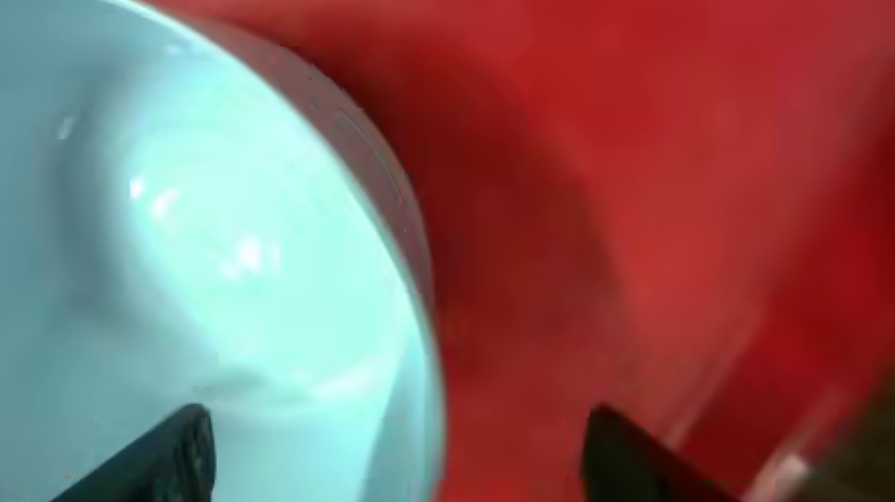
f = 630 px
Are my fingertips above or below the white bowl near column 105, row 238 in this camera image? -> below
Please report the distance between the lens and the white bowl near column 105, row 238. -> approximately 0.154 m
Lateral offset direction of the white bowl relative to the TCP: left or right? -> left
